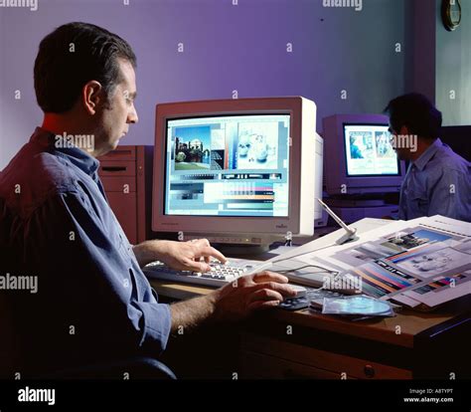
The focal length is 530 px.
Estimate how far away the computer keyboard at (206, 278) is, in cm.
144.7
